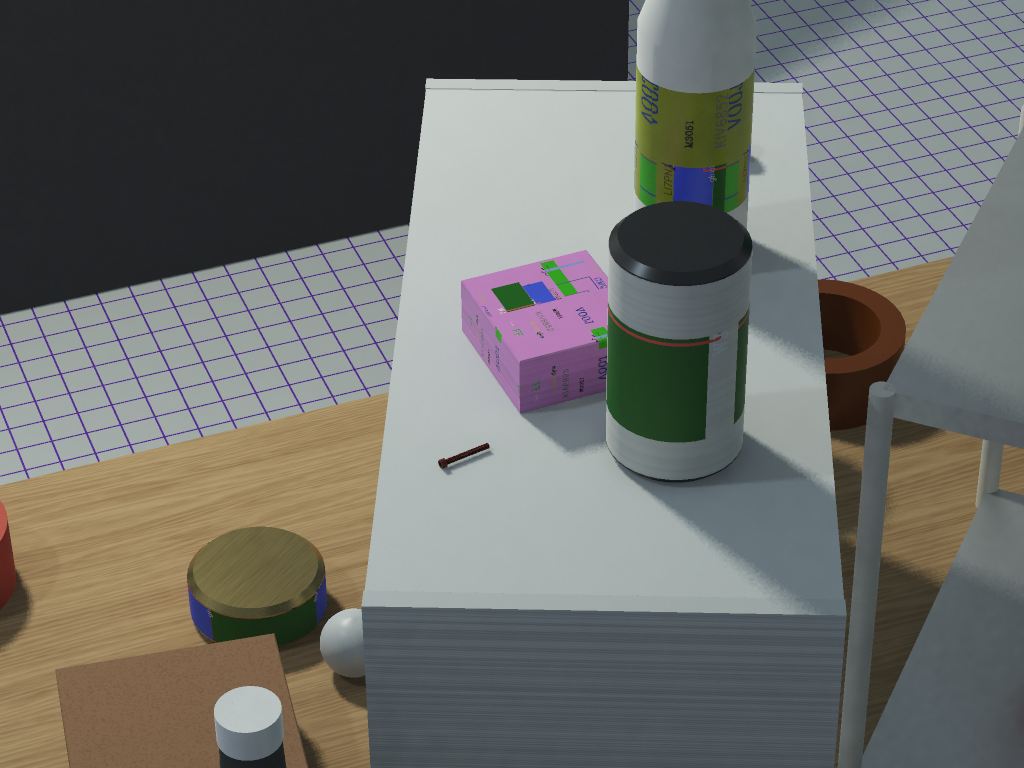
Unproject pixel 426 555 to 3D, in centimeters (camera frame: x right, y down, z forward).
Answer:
(-3.9, 7.9, 129.9)

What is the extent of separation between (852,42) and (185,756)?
2.187 m

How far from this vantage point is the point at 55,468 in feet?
9.490

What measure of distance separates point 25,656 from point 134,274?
1454 millimetres

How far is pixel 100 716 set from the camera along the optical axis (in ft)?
5.229

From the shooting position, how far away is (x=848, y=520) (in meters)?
1.818

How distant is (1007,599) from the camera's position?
1731mm

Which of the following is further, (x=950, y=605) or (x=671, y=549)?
(x=950, y=605)

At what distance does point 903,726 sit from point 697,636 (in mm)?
406

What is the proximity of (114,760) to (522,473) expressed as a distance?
0.357 metres

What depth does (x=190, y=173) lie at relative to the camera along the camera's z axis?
10.149 ft

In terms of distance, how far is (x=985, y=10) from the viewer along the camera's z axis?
3629 millimetres

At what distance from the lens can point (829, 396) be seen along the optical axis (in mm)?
1875

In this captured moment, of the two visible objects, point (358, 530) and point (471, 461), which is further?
point (358, 530)

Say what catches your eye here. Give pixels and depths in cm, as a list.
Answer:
- box [541,328]: 138.5 cm
- can [677,340]: 128.4 cm

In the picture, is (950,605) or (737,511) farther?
(950,605)

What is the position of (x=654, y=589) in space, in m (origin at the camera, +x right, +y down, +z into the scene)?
(0.065, 0.093, 1.278)

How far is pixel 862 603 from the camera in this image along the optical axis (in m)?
1.511
